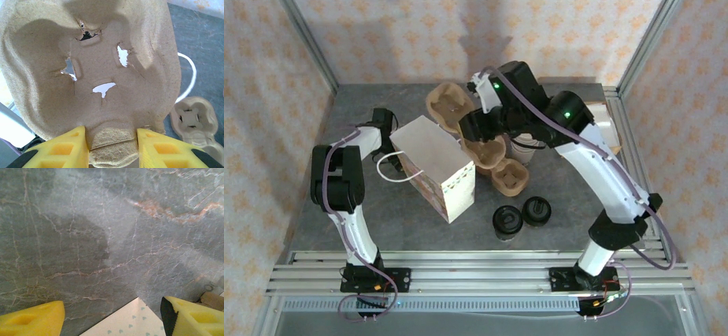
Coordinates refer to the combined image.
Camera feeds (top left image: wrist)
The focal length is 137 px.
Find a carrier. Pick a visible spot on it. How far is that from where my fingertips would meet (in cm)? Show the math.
Where the fingertips would meet: pixel (113, 134), depth ≈ 9.3 cm
Carrier: pixel (101, 63), depth ≈ 11.9 cm
Forward = object depth − fingertip depth = 11.9 − 9.3 = 2.6 cm
Right of the fingertips ≈ -1.1 cm
Down from the fingertips ≈ -5.2 cm
Total distance = √(forward² + right² + down²) = √(2.6² + (-1.1)² + (-5.2)²) = 5.9 cm
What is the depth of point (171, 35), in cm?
8.1
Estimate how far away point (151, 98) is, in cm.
9.4
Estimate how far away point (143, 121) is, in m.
0.093
